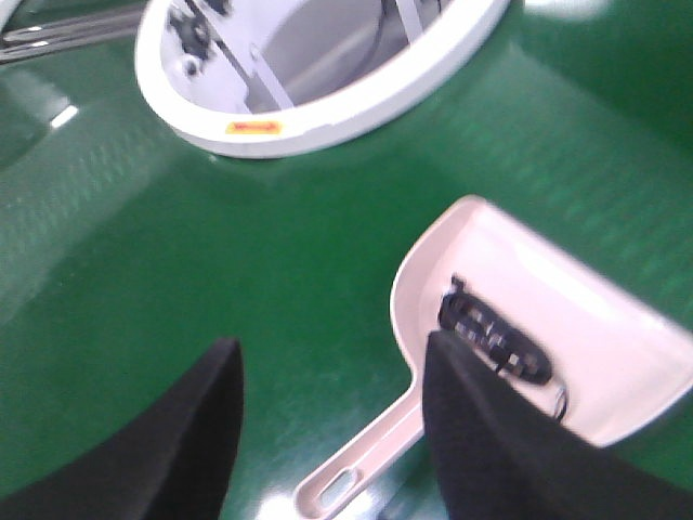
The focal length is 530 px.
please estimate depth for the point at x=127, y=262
roughly 0.656 m
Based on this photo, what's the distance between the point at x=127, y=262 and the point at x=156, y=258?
roughly 0.043 m
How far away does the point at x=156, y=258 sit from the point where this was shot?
roughly 0.641 m
